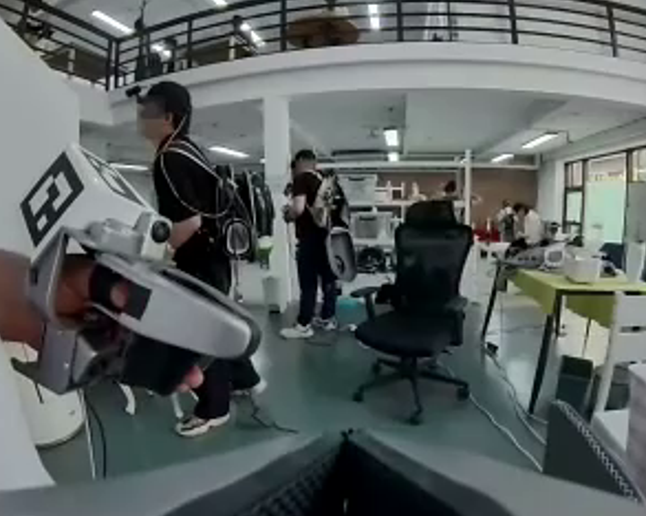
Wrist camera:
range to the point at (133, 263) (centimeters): 19
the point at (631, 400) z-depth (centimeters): 56
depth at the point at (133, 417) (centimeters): 174
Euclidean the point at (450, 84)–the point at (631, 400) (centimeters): 338
